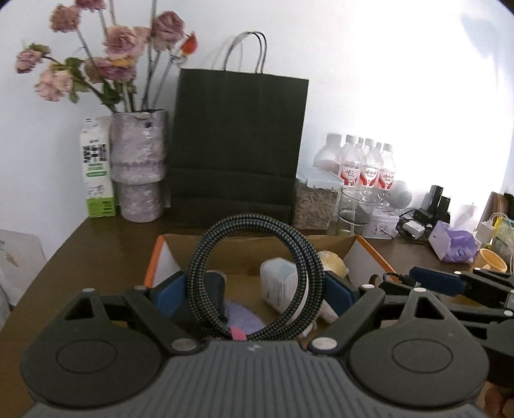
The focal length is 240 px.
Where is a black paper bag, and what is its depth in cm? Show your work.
Position in the image: (238, 145)
Edge pixels: (169, 144), (298, 159)
Size in pixels = √((298 - 169)² + (159 - 144)²) = 130 px
Actual size ≈ 25.5 cm
Distance = focal length × actual size / size in pixels = 240 × 25.5 / 130 = 47.1 cm
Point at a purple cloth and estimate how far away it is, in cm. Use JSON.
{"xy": [244, 318], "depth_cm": 24.3}
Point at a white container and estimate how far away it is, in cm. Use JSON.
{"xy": [279, 286], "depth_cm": 28.5}
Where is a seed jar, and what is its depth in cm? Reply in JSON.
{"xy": [315, 206], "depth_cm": 52.3}
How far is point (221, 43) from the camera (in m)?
0.44
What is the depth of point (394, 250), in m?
0.50
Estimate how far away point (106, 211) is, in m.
0.49
